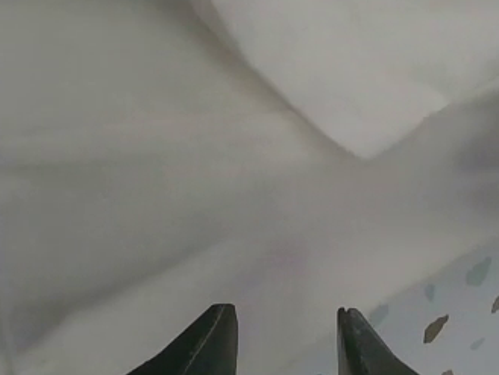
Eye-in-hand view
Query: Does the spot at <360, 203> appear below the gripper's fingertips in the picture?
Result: No.
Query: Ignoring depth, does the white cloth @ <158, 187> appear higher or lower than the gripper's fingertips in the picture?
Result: The white cloth @ <158, 187> is higher in the picture.
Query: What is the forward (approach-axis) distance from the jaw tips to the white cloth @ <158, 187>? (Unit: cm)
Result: Looks like 4.0cm.
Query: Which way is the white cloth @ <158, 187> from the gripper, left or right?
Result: Easy: left.
